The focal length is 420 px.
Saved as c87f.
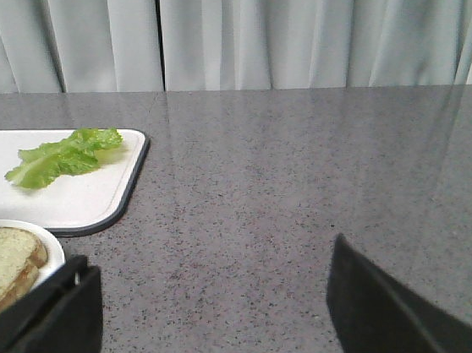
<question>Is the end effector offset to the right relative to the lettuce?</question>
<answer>yes</answer>
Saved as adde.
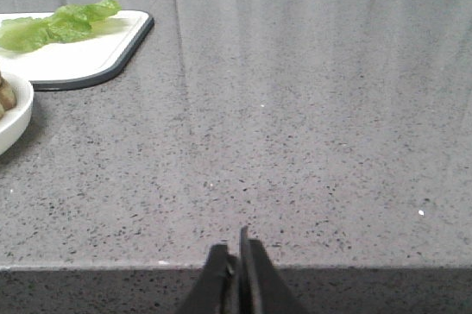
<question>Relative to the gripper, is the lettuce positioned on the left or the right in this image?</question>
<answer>left</answer>
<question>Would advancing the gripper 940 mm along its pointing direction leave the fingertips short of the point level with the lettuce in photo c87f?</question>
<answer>no</answer>
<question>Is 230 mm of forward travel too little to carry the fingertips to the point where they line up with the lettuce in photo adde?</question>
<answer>yes</answer>
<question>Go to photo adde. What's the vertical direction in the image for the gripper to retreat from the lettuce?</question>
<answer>down</answer>
